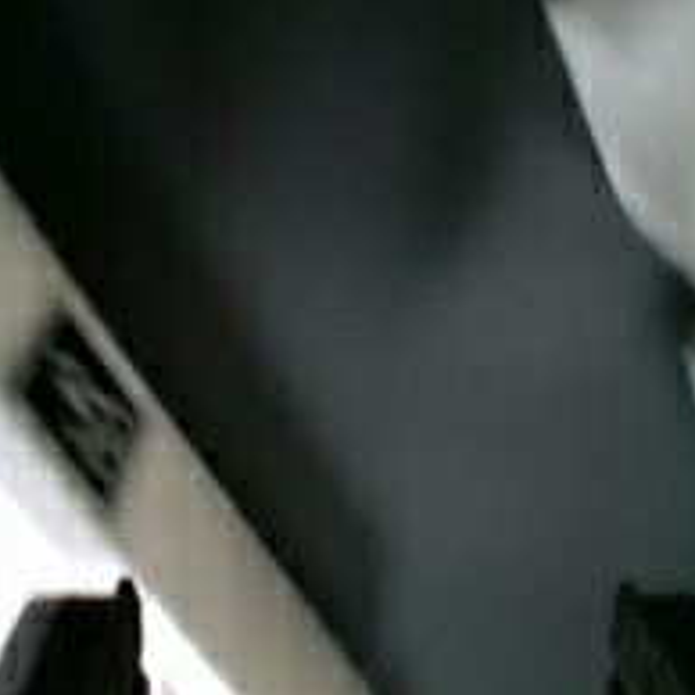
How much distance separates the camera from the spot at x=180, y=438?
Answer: Roughly 12.3 centimeters from the viewpoint.
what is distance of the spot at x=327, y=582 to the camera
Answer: 13.9 centimeters from the camera.
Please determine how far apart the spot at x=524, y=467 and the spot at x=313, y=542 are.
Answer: Close to 5.1 centimeters.
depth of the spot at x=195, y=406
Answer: I'd estimate 12.4 centimeters.
